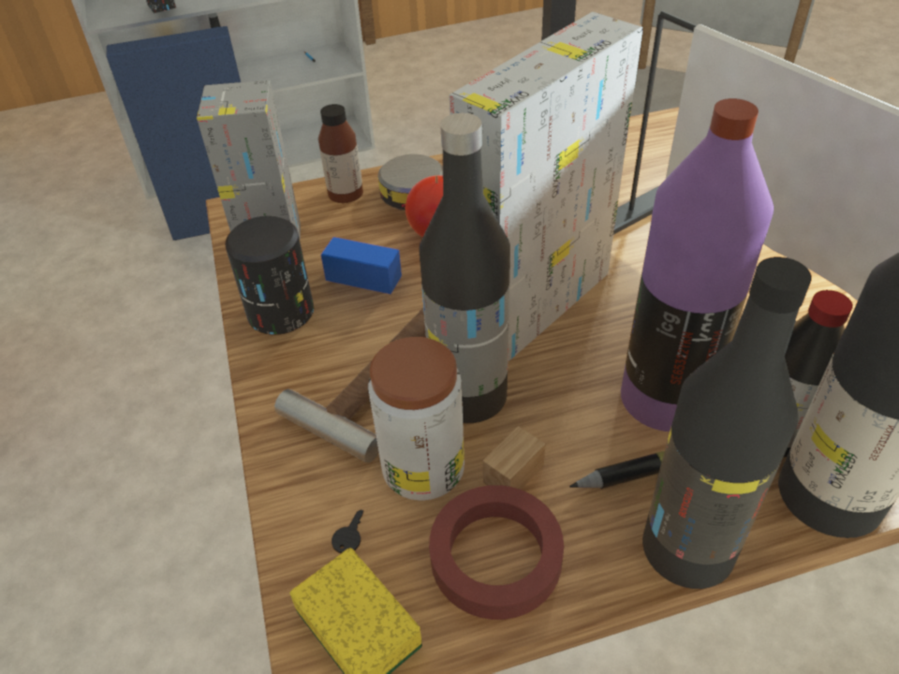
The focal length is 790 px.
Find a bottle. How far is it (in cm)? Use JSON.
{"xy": [728, 437], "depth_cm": 50.2}
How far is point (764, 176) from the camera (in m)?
0.772
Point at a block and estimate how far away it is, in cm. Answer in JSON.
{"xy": [361, 265], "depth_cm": 87.5}
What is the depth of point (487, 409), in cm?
75.1
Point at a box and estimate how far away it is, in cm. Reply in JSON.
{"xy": [555, 161], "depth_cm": 69.5}
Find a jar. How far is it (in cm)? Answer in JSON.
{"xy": [418, 417], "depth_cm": 61.3}
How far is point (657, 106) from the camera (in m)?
2.084
